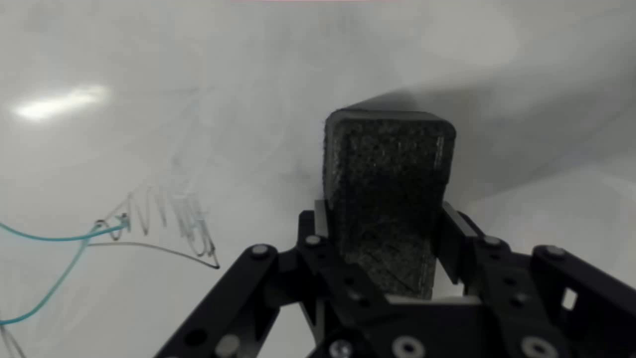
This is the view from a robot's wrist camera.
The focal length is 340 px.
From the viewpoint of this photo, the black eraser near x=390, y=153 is 0.135m away.
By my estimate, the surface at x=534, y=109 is 0.161m from the camera.
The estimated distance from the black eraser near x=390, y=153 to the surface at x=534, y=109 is 0.082m.
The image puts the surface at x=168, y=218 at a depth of 0.156m.
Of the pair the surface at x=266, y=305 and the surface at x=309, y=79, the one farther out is the surface at x=309, y=79.
